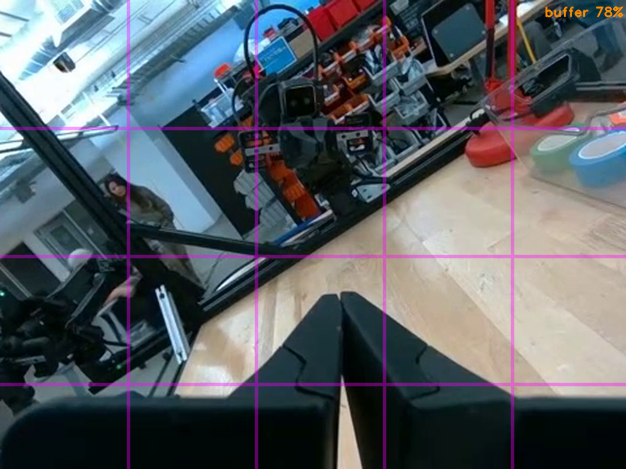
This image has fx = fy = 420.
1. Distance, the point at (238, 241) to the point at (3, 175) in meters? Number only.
5.00
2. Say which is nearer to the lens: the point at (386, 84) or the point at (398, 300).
point at (398, 300)
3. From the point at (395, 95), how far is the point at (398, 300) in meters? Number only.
2.03
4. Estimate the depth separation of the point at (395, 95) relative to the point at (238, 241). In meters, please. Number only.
1.52
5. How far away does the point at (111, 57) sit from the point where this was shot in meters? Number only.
4.39
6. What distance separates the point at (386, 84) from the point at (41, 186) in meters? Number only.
4.14
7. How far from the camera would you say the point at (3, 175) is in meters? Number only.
4.48
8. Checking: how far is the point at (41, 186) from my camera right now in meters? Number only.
4.58
